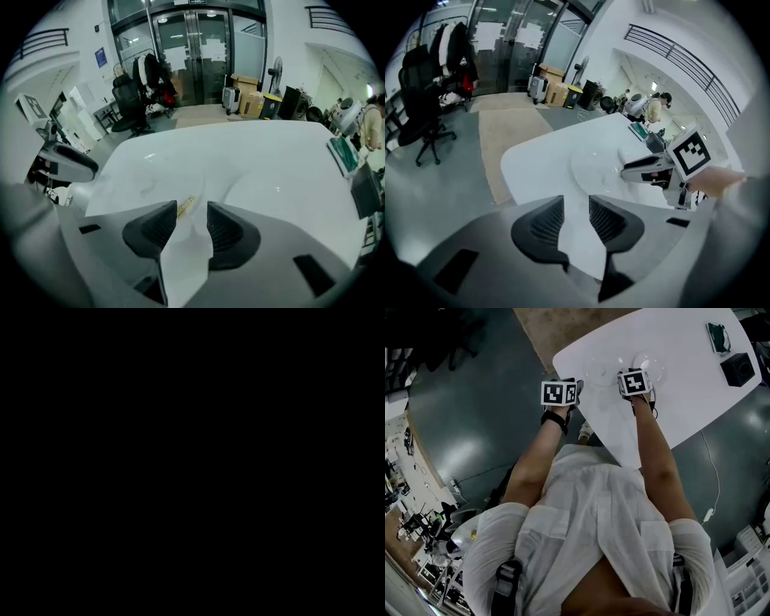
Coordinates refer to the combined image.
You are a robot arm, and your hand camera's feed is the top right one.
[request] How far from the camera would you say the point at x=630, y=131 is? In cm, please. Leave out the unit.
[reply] 62.3
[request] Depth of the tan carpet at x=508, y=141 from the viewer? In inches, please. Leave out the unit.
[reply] 38.5
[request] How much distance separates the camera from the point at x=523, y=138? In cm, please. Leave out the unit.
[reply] 111.2
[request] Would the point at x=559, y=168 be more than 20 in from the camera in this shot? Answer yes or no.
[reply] No.
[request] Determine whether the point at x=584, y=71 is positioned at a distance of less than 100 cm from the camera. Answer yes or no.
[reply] No.
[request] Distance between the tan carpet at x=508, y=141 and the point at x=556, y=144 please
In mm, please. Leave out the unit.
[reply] 1106
